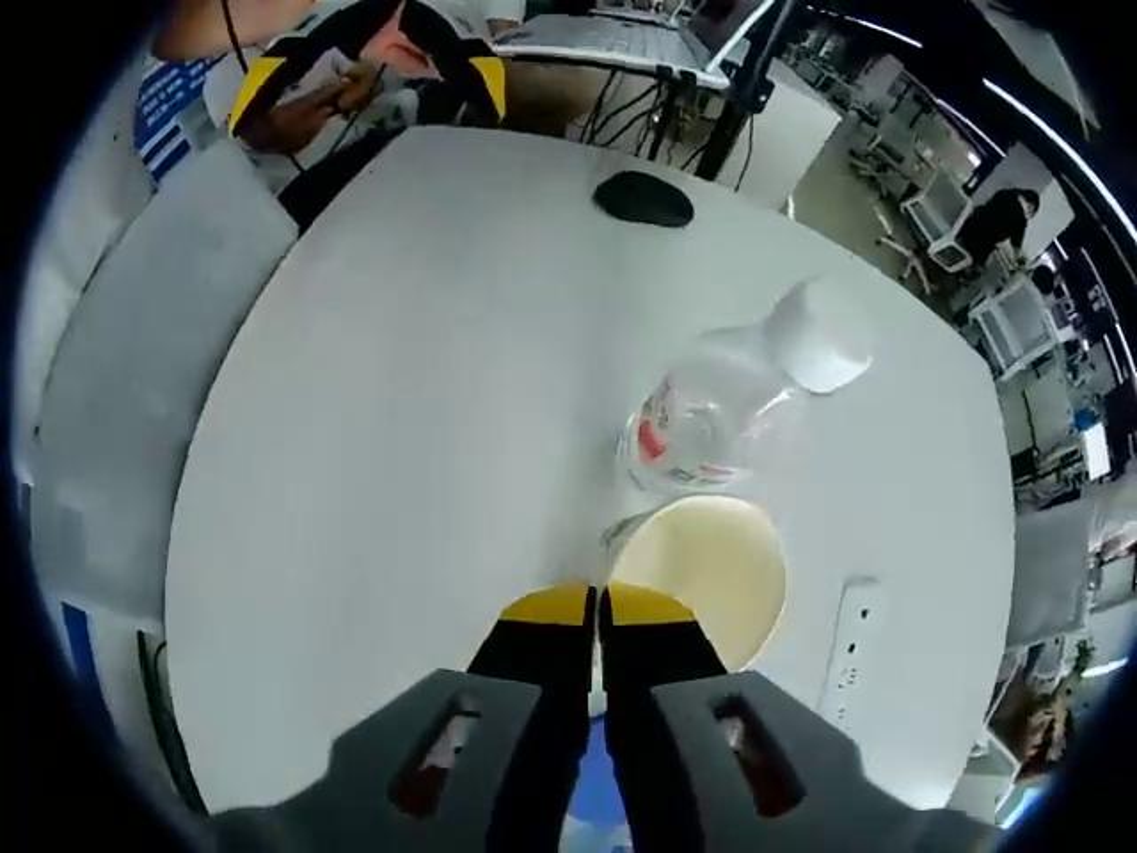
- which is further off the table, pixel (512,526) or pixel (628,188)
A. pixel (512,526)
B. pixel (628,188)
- B
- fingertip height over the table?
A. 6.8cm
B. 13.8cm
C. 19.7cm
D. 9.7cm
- D
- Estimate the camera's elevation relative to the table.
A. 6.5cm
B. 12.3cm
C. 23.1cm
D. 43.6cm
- C
